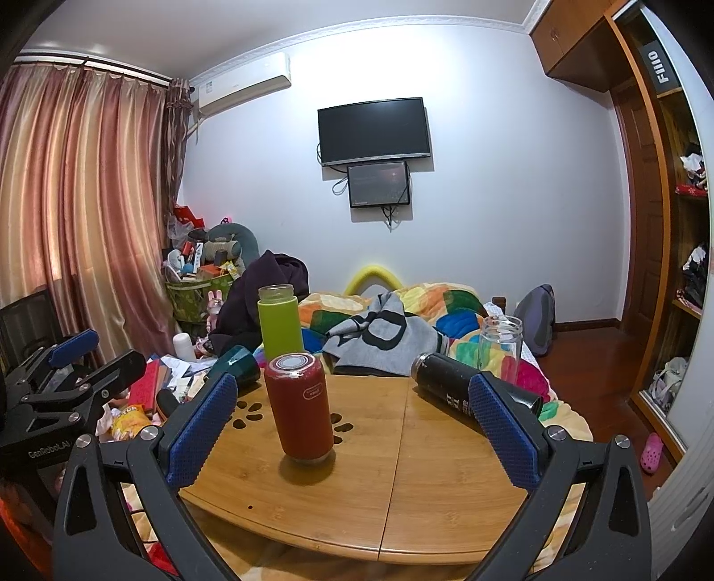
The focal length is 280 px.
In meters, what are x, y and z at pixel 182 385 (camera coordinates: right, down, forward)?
(-0.568, 0.300, 0.778)

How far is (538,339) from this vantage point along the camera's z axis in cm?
146.9

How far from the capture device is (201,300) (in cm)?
173.2

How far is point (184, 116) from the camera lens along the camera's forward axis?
176.4cm

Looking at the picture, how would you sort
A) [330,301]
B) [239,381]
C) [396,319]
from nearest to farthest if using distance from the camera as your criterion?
1. [239,381]
2. [396,319]
3. [330,301]

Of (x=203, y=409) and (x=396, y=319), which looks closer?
(x=203, y=409)

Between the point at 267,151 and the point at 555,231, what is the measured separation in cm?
222.5

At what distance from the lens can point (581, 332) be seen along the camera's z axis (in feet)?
5.461

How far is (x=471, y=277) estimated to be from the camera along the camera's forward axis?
5.857 feet

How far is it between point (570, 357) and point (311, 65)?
281.8 cm

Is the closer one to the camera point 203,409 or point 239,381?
point 203,409

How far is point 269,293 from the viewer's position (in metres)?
0.388

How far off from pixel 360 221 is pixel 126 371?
183.4 centimetres

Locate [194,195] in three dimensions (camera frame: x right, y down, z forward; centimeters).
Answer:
(-138.4, -90.1, 205.1)

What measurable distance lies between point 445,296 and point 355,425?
785 mm

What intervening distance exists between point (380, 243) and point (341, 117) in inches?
37.09

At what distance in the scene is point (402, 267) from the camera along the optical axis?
188.2cm

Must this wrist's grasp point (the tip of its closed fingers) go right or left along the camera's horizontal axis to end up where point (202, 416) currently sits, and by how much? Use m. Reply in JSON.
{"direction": "left", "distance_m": 0.053}

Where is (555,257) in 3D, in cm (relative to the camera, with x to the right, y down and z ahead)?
(149.7, -28.4, 158.9)

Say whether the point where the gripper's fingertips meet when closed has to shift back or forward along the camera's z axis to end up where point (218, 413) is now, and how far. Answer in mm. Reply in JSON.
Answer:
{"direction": "back", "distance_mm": 37}

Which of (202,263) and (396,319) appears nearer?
(396,319)

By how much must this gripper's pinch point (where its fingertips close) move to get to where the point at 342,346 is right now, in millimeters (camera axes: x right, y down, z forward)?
(-20, 89, 564)

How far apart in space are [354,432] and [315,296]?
2.894 feet

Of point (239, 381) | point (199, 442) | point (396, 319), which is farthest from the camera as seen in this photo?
point (396, 319)

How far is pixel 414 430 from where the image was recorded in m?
0.325

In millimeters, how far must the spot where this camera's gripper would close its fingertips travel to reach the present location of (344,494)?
192

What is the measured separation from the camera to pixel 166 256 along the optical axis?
184.5cm
